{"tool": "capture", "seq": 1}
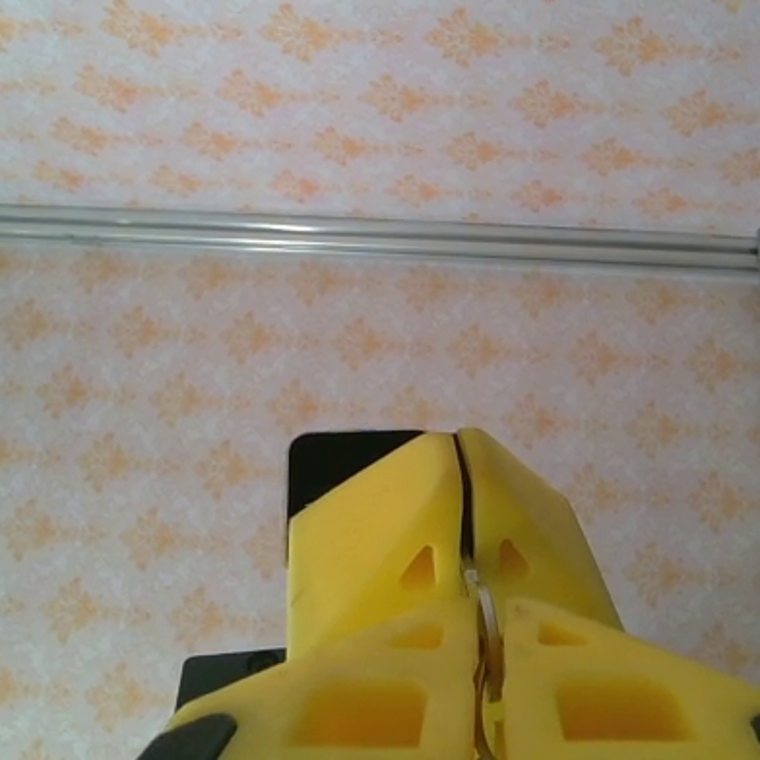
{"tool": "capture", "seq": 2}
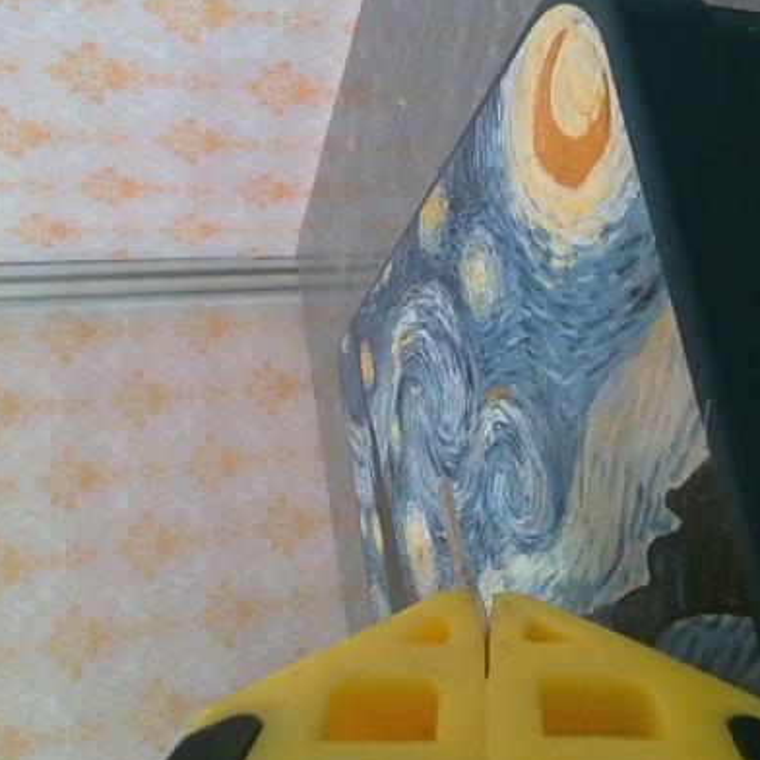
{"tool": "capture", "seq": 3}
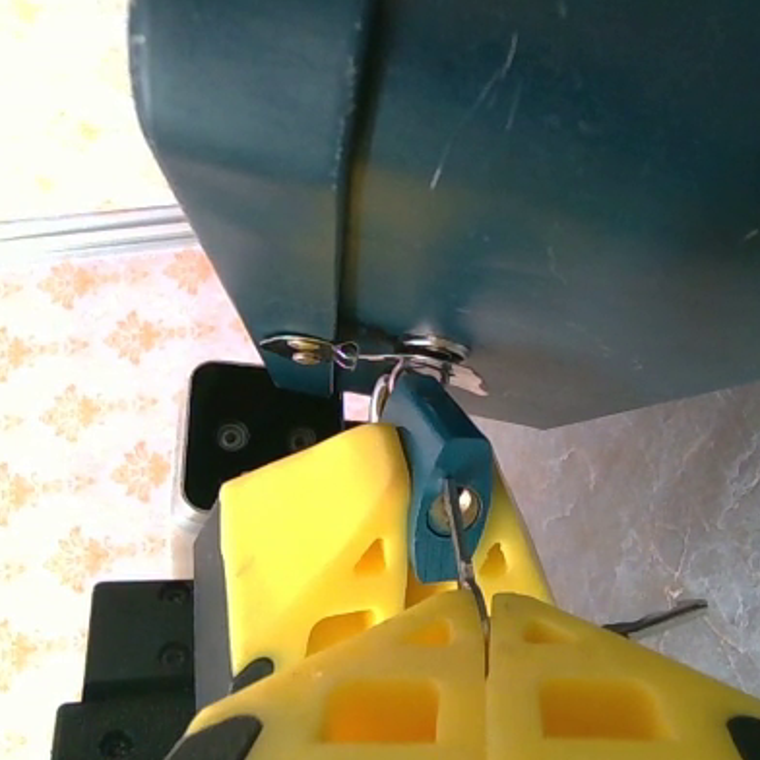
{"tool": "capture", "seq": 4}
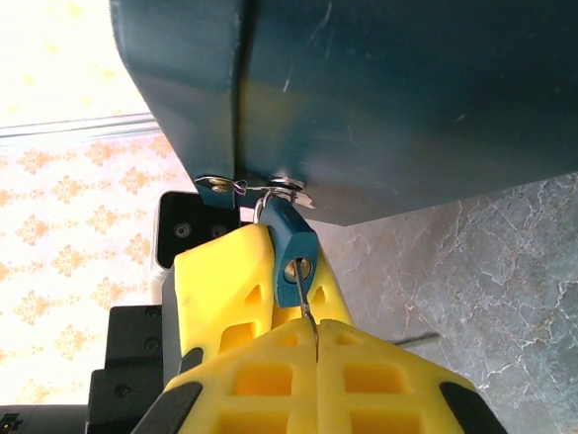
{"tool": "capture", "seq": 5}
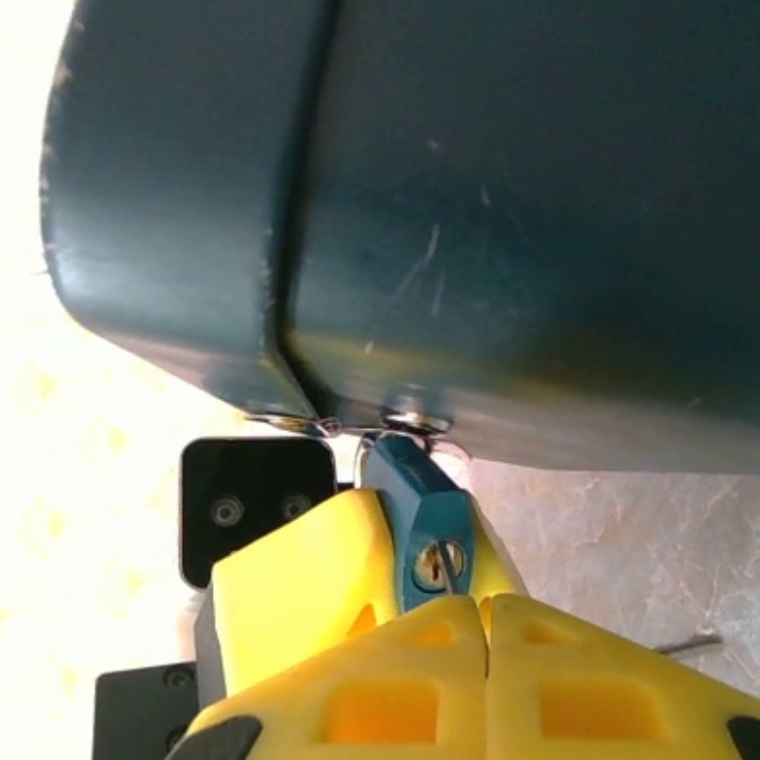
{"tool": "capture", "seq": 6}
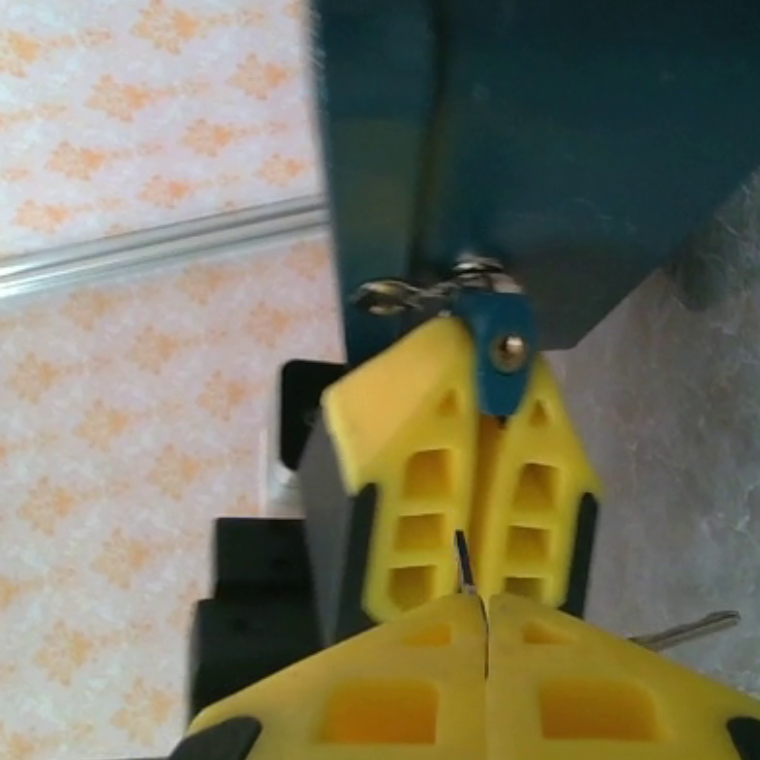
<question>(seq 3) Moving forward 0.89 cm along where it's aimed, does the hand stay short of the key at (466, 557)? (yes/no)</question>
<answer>yes</answer>
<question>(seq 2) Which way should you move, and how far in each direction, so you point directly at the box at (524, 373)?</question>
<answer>0.4 cm right and 1.8 cm up</answer>
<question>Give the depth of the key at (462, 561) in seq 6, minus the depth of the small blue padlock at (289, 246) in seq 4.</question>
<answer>4.8 cm</answer>
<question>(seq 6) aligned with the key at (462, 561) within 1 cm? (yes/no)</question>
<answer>no</answer>
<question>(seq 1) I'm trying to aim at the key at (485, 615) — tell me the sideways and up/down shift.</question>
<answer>0.1 cm left and 0.7 cm up</answer>
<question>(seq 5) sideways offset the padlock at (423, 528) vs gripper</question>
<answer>1.1 cm left</answer>
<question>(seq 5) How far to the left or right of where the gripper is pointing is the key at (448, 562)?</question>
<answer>0.7 cm left</answer>
